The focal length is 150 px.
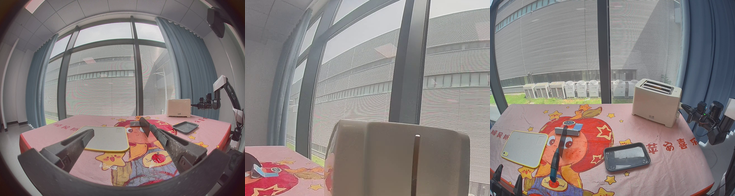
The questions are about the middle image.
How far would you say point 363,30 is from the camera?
4.186ft

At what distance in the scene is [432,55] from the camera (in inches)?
25.85

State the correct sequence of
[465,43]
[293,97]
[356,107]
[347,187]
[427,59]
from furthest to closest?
[293,97] > [356,107] > [427,59] > [465,43] > [347,187]

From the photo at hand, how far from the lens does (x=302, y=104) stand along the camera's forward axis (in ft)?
5.848

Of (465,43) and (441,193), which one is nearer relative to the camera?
(441,193)

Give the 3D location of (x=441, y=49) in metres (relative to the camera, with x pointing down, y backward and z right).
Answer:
(-0.243, -0.625, 0.326)

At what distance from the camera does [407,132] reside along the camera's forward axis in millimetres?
90

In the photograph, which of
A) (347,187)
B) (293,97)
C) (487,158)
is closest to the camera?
(347,187)

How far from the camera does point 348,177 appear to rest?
3.05 inches

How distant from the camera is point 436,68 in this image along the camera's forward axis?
2.034 ft

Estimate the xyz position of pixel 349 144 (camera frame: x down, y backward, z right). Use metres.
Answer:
(0.025, -0.083, -0.011)

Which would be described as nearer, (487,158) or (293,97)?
(487,158)

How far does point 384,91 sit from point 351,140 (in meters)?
0.790

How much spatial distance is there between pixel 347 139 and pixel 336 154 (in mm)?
11

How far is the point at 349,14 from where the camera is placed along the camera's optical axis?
1.567 meters

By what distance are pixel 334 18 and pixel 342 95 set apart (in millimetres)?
1424

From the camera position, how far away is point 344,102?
1.186 m

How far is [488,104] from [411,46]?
45.4 cm

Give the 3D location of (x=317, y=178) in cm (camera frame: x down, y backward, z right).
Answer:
(22.3, -40.3, -16.3)

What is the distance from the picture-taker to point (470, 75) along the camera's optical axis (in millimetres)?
484

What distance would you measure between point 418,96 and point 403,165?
626mm

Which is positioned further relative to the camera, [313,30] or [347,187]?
[313,30]

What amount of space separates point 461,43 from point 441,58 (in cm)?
11.2
